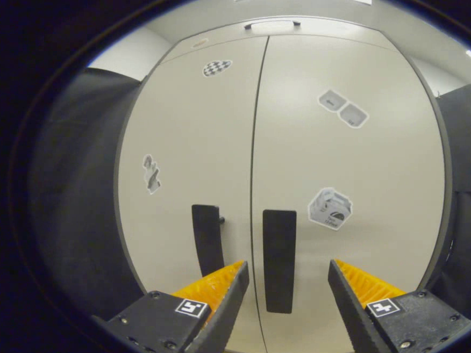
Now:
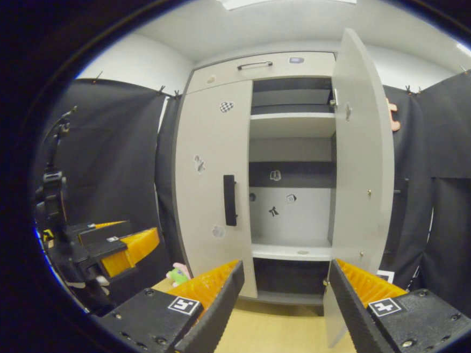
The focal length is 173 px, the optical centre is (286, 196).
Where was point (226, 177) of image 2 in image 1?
[200, 210]
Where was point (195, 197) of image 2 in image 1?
[150, 241]
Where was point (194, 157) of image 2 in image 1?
[144, 159]
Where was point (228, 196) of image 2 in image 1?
[209, 257]
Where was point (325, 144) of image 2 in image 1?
hidden
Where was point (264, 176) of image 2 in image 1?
hidden
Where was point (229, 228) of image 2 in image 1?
hidden
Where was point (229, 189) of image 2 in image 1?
[211, 241]
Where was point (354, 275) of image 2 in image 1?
on the gripper
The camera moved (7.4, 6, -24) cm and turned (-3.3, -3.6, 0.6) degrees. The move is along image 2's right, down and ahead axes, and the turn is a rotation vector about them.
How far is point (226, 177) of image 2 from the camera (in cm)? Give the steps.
In image 1: (200, 210)
Lens distortion: too large to triangulate
Estimated depth: about 39.0 cm
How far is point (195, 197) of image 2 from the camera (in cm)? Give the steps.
In image 1: (150, 241)
Lens distortion: too large to triangulate
Estimated depth: about 44.2 cm
